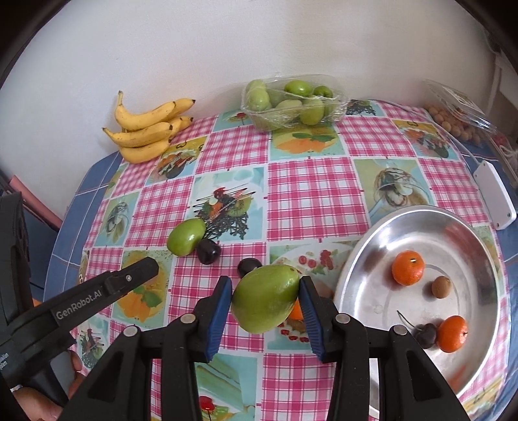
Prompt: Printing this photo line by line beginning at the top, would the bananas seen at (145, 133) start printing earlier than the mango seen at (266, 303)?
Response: yes

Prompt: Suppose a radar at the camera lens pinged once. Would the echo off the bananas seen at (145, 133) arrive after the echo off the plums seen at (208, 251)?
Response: yes

